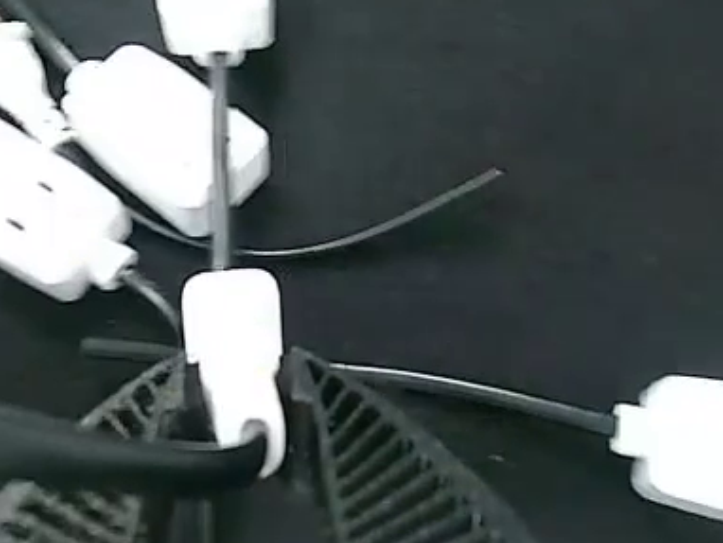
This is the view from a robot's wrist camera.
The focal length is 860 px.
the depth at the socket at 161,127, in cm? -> It's about 21.1 cm away.
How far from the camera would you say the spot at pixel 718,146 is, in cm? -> 23.8 cm or so.
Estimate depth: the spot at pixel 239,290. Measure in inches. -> Looks like 5.5 in.
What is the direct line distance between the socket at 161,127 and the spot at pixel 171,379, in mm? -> ~101 mm
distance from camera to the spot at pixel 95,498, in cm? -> Roughly 9.5 cm from the viewpoint.
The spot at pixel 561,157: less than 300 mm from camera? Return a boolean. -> true
